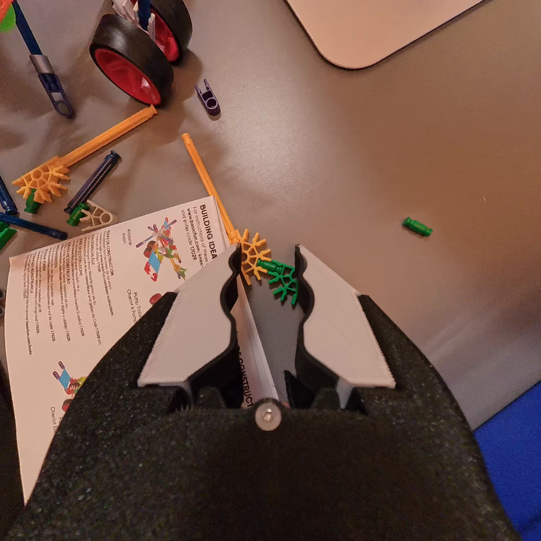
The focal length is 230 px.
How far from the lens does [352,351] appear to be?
2.78 inches

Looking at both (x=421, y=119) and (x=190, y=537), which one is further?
(x=421, y=119)

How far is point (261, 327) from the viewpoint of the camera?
0.155 meters

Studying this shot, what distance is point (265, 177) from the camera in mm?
161

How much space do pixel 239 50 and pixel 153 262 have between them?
0.548ft

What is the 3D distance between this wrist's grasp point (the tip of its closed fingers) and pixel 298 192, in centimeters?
4.5

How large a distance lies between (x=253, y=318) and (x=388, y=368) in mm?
101

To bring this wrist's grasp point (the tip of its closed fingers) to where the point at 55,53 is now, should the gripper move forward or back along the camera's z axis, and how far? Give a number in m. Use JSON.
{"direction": "forward", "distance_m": 0.021}

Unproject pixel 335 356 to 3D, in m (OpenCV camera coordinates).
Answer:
(0.020, 0.026, 0.069)

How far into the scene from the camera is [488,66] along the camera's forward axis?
157 mm

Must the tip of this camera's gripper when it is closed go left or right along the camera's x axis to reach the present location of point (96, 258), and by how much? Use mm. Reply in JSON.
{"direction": "left", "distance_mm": 116}

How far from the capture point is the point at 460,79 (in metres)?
0.158

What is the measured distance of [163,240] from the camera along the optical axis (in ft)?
0.491

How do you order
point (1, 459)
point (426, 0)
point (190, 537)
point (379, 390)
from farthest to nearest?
point (426, 0), point (1, 459), point (379, 390), point (190, 537)

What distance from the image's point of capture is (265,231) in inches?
6.25

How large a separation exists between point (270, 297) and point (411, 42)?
203mm

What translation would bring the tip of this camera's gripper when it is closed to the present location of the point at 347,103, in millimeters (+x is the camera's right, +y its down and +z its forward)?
(54, -103, 8)

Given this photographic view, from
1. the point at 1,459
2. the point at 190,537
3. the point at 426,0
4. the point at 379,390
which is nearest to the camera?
the point at 190,537

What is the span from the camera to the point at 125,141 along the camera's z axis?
16.7cm

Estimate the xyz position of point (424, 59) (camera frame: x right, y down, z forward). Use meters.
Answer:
(0.108, -0.149, 0.160)

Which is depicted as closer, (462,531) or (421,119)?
(462,531)

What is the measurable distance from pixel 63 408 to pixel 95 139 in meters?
0.179

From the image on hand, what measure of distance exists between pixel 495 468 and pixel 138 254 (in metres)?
0.234

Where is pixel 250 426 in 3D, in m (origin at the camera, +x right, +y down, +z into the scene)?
(-0.004, 0.034, 0.049)

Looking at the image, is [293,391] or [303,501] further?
[293,391]

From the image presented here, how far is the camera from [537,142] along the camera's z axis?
15.2cm

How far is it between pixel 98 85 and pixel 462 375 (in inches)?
12.90
